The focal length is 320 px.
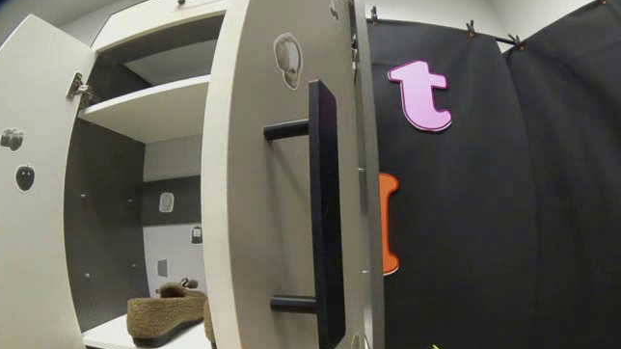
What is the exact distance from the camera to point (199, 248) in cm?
66.6

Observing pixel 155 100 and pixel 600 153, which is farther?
pixel 600 153

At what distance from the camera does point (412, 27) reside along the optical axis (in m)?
0.988

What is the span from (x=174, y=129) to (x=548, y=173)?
1099 millimetres

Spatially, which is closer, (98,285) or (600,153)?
(98,285)

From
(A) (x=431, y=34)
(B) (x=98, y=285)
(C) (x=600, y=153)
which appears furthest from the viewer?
(A) (x=431, y=34)

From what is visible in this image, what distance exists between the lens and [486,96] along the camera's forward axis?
906 millimetres

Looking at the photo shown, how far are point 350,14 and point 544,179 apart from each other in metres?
0.840

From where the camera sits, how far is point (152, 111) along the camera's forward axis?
1.808 feet

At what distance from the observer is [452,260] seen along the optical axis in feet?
2.531

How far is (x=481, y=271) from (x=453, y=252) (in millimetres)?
116

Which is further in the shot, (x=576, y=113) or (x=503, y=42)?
(x=503, y=42)

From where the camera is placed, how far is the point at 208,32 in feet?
1.832

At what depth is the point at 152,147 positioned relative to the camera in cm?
73.1

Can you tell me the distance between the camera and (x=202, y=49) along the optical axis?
0.623 meters

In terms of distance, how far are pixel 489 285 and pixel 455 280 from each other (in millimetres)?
119

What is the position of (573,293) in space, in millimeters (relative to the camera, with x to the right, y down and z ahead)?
(838, 373, 640)

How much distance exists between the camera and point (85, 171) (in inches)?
19.61

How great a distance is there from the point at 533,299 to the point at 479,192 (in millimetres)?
442

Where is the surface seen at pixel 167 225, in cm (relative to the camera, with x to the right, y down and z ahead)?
(-35.0, 12.0, 68.2)

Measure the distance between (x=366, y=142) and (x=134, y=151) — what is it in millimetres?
593

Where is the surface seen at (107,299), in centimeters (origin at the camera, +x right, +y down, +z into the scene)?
(-43.6, 25.6, 48.9)

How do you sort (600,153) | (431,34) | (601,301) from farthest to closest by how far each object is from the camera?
1. (431,34)
2. (600,153)
3. (601,301)
